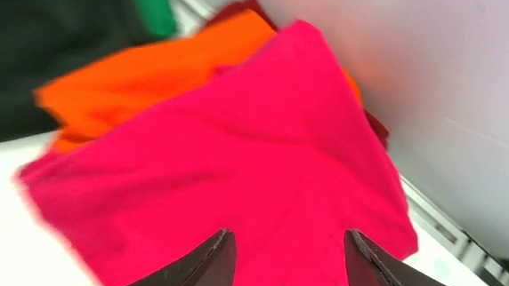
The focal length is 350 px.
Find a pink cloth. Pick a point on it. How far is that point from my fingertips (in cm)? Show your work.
Where the fingertips would meet: pixel (288, 237), depth ≈ 14.9 cm
Pink cloth: pixel (268, 154), depth ≈ 26.4 cm
Ahead = object depth − fingertip depth = 26.4 − 14.9 = 11.5 cm
Right of the fingertips ≈ -1.6 cm
Down from the fingertips ≈ -4.9 cm
Straight-line distance = √(ahead² + right² + down²) = √(11.5² + (-1.6)² + (-4.9)²) = 12.6 cm
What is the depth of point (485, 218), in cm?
39.3
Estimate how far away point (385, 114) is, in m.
0.351
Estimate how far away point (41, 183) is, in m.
0.206
